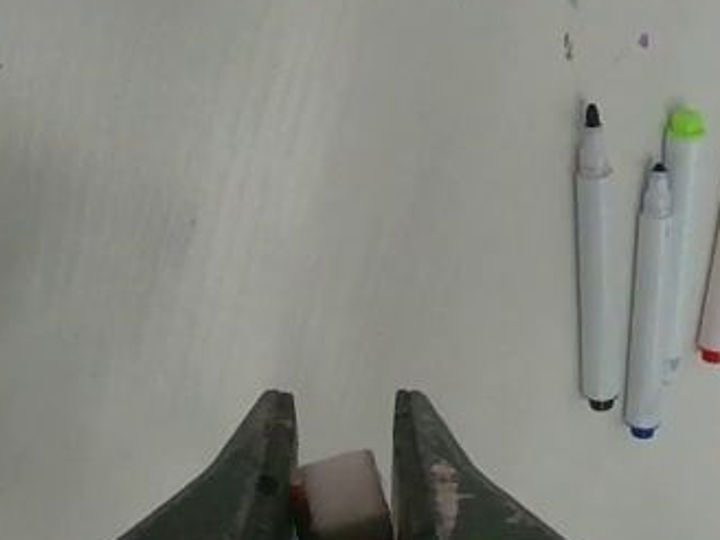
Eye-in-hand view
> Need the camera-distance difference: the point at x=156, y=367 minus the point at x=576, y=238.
-6.0cm
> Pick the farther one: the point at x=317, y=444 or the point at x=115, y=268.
the point at x=317, y=444
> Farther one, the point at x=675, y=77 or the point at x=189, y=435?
the point at x=675, y=77
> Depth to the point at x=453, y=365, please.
23.3cm
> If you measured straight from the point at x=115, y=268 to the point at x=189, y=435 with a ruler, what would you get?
4.2cm
